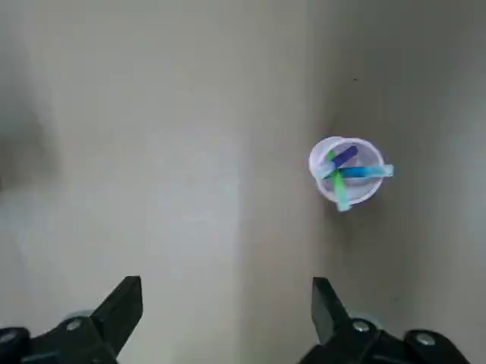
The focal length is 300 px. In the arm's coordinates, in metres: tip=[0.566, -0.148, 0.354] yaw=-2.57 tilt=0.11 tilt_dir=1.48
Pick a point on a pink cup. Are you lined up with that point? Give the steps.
Pink cup: pixel (373, 154)
Spot straight below the gripper: (257, 171)
Gap right in the picture ~ 0.159 m
Gap up in the picture ~ 0.039 m
Picture right, in the arm's axes = (cos(yaw), sin(yaw)) = (cos(-2.57), sin(-2.57)) = (-0.841, -0.541)
Picture up, in the arm's axes = (-sin(yaw), cos(yaw)) = (0.541, -0.841)
Move = gap right * picture right + gap up * picture up = 0.159 * (-0.841, -0.541) + 0.039 * (0.541, -0.841) = (-0.113, -0.119) m
New position = tip + move = (0.566, -0.148) + (-0.113, -0.119) = (0.453, -0.267) m
Distance to move = sqrt((-0.113)**2 + (-0.119)**2) = 0.164 m
Lined up (within 0.02 m)? 0.164 >= 0.02, so no
